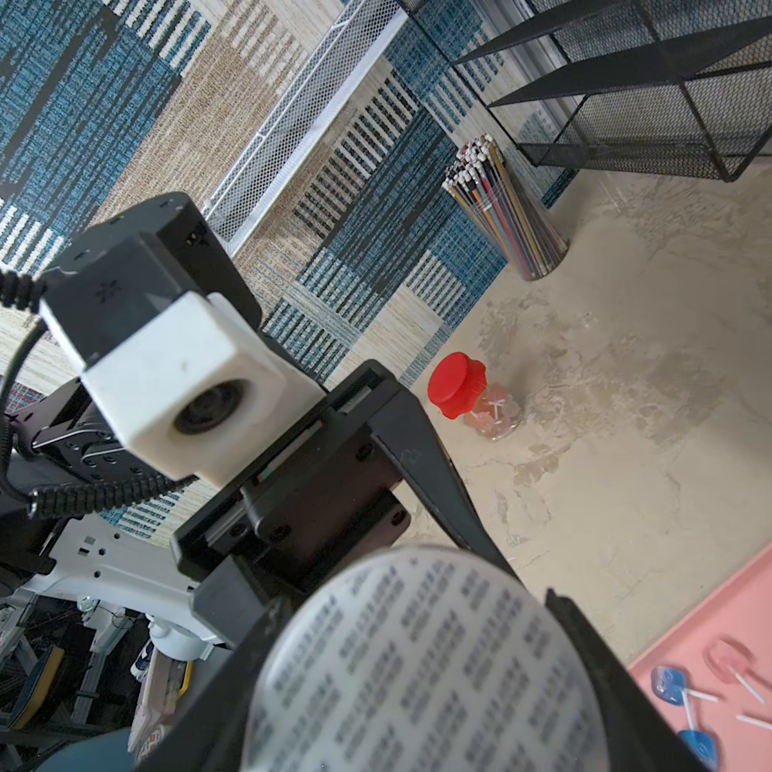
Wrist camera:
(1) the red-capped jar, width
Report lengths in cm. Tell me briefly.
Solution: 5.8 centimeters or so.
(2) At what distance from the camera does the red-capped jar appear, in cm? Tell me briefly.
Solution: 48.1 centimeters.
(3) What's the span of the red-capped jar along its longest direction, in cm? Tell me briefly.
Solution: Maybe 11.6 centimeters.
